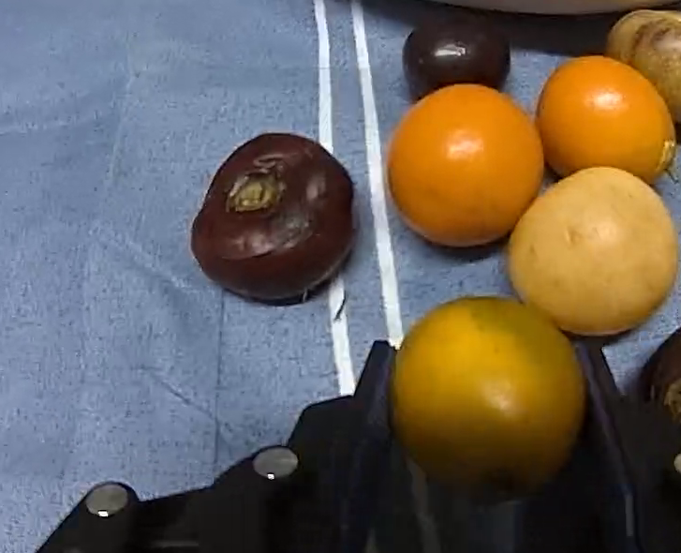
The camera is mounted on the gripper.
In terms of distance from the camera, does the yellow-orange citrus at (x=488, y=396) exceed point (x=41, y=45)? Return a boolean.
false
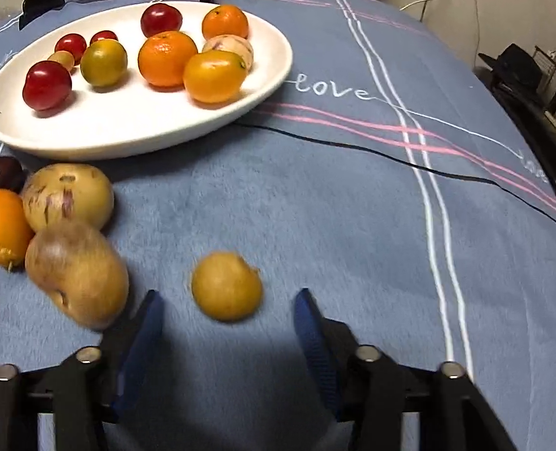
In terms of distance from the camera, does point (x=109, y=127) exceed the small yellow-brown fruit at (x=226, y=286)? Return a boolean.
true
